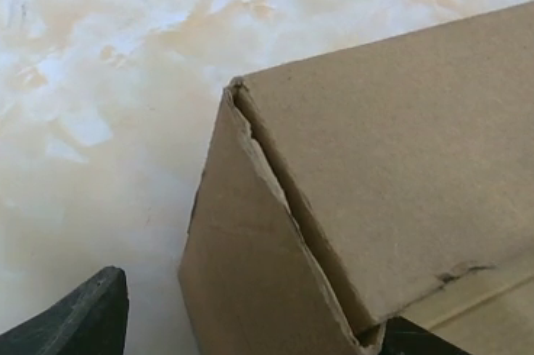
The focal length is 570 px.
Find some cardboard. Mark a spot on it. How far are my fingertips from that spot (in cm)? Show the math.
Where the fingertips would meet: pixel (218, 279), depth ≈ 14.9 cm
Cardboard: pixel (386, 170), depth ≈ 9.8 cm
Ahead = object depth - fingertip depth = 9.8 - 14.9 = -5.1 cm
Right of the fingertips ≈ 2.9 cm
Down from the fingertips ≈ -2.5 cm
Total distance = √(ahead² + right² + down²) = √((-5.1)² + 2.9² + (-2.5)²) = 6.4 cm
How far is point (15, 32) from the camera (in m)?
0.199
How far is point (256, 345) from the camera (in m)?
0.123
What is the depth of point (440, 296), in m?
0.192
